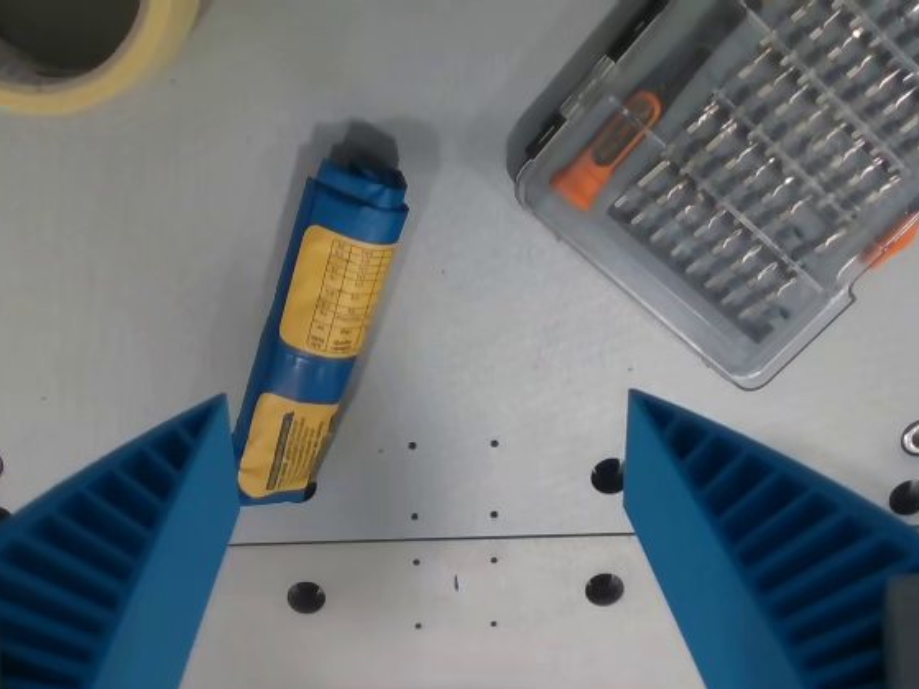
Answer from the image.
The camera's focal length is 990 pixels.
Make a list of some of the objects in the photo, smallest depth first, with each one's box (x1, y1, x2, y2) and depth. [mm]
blue rolled plastic package: [233, 160, 408, 505], 362 mm
orange screwdriver: [551, 2, 746, 212], 370 mm

